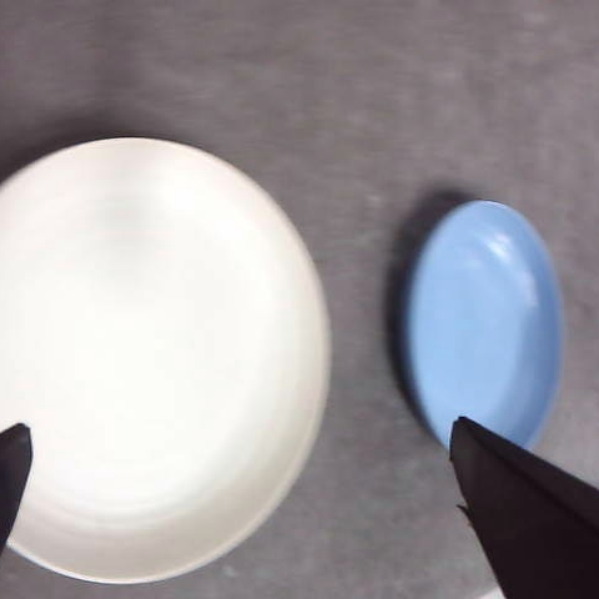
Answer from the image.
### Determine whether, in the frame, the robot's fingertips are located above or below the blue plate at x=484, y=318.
below

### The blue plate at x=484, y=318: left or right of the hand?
right

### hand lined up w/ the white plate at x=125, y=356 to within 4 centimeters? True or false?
false

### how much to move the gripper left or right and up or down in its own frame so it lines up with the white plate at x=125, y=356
left: 6.0 centimeters and down: 5.3 centimeters

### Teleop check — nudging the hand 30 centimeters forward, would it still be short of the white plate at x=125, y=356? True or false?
false

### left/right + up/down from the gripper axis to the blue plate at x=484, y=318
right: 18.8 centimeters and down: 9.9 centimeters

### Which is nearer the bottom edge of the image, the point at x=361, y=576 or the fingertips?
the point at x=361, y=576

